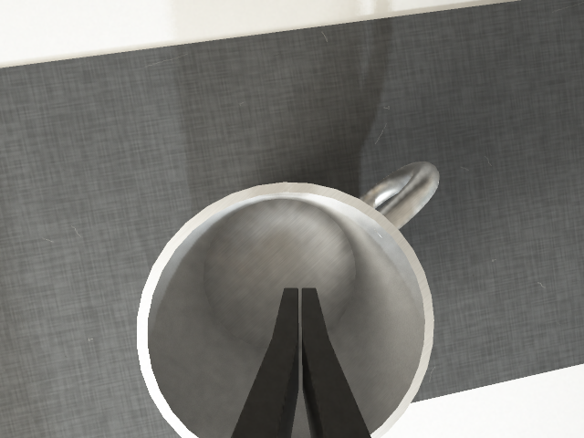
The depth at the mug at (244, 283) is 162 millimetres.
The distance from the camera to the spot at (38, 219) is 156 millimetres.
Looking through the camera, the spot at (481, 108) is about 173 millimetres away.
From the mug at (244, 283) to the spot at (467, 73) it is 179 millimetres.
The camera is separated from the spot at (194, 300) by 139 millimetres.
The spot at (499, 199) lies at roughly 176 millimetres from the camera.
The 3D distance between the spot at (38, 219) and the spot at (297, 152) comes to 144 millimetres.
